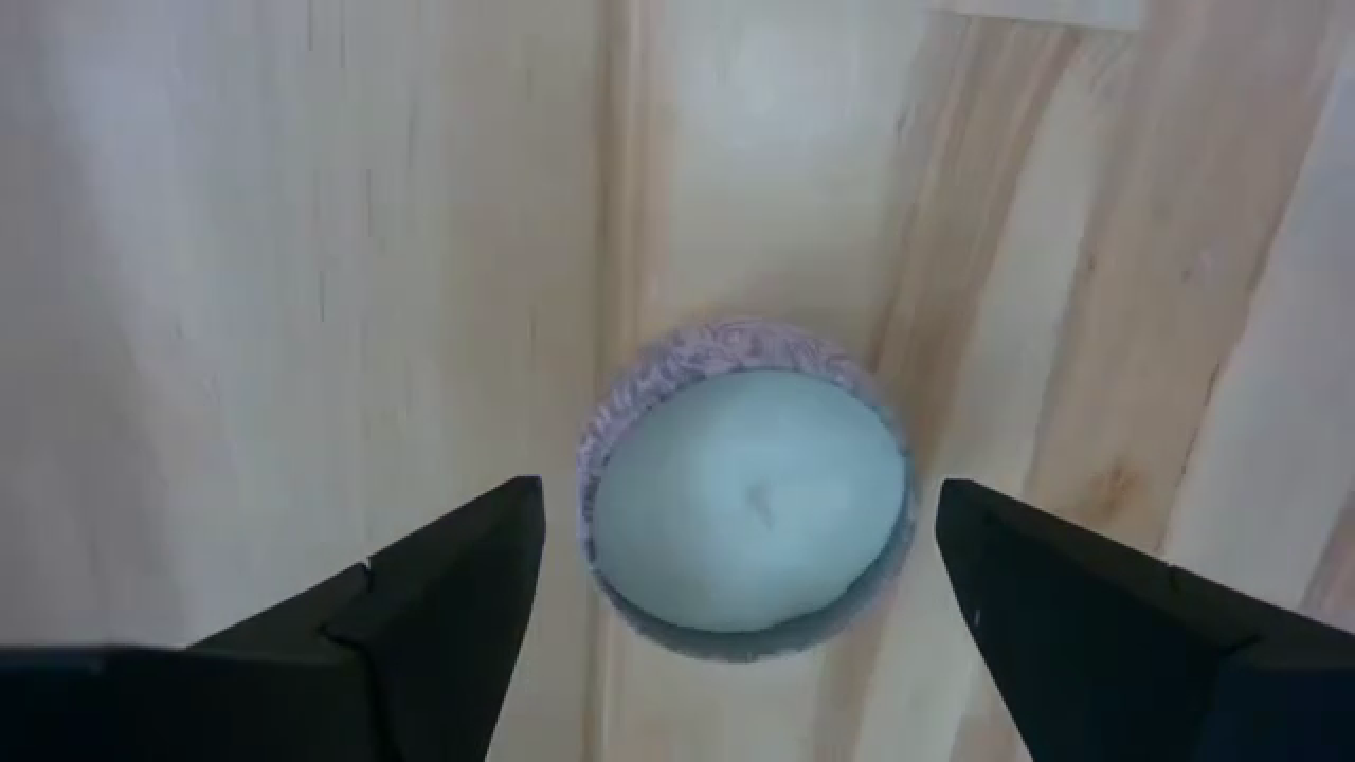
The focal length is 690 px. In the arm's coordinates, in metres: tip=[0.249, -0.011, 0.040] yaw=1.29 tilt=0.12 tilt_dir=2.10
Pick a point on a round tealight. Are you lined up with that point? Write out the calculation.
Round tealight: at (746, 502)
Where the gripper would land: (747, 505)
Gap right in the image ≈ -0.001 m
Gap up in the image ≈ 0.004 m
Image right, in the arm's axes = (cos(yaw), sin(yaw)) = (cos(1.29), sin(1.29)) = (0.277, 0.961)
Image up, in the arm's axes = (-sin(yaw), cos(yaw)) = (-0.961, 0.277)
Move = gap right × image right + gap up × image up = -0.001 × (0.277, 0.961) + 0.004 × (-0.961, 0.277) = (-0.004, 0.000) m
Goal = tip + move = (0.249, -0.011) + (-0.004, 0.000) = (0.245, -0.011) m
Length of the move = √((-0.004)² + 0.000²) = 0.004 m
Lined up (within 0.02 m)? 0.004 < 0.02, so yes
